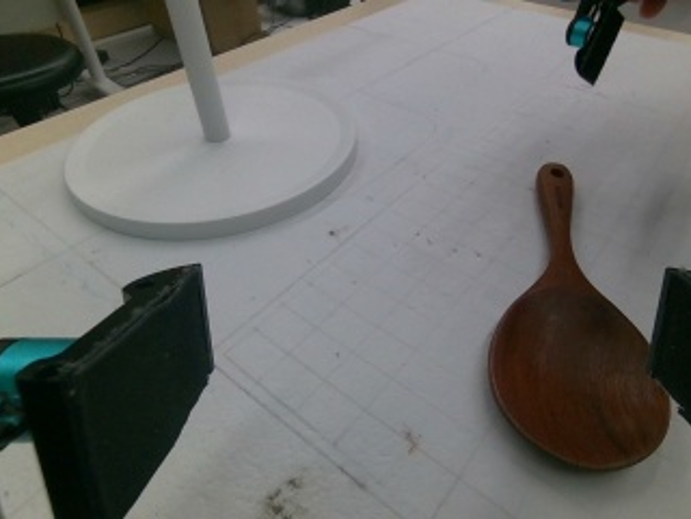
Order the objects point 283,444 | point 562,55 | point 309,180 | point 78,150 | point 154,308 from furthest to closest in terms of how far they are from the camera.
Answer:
point 562,55, point 78,150, point 309,180, point 283,444, point 154,308

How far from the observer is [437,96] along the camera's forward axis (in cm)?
42.1

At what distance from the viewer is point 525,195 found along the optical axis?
0.31 m

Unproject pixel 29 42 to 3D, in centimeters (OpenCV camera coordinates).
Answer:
(-73.6, -50.8, 114.9)

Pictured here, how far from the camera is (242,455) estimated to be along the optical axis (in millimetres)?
192

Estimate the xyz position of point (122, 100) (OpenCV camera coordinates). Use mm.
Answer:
(-215, -154, 470)

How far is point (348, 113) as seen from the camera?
0.38 meters

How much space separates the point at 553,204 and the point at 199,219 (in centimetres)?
21.6

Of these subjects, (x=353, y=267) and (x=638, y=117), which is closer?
(x=353, y=267)

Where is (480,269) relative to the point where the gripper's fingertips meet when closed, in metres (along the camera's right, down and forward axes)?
(0.058, -0.002, 0.149)

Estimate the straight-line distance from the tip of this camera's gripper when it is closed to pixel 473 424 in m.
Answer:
0.11

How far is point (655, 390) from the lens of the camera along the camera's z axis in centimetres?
18.6

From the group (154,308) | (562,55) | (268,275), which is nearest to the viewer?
(154,308)

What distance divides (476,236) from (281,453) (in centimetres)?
16.6

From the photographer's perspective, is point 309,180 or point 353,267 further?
point 309,180

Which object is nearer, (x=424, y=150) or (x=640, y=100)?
(x=424, y=150)

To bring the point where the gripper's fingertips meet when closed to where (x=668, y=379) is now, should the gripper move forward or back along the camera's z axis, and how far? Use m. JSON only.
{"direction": "back", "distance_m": 0.026}

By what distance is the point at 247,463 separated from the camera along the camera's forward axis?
0.622 feet

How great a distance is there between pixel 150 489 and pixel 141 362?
0.14 m

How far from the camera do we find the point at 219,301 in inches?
9.98

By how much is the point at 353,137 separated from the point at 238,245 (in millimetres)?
128

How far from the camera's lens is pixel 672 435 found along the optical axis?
0.18 m

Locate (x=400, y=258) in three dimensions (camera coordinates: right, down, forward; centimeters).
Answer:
(3.2, -0.1, 27.0)

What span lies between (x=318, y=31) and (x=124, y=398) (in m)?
0.56

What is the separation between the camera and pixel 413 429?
19.5 cm

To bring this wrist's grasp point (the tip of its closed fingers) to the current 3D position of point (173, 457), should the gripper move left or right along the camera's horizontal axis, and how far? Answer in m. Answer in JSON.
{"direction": "left", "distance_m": 0.087}

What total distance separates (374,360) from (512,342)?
65 mm
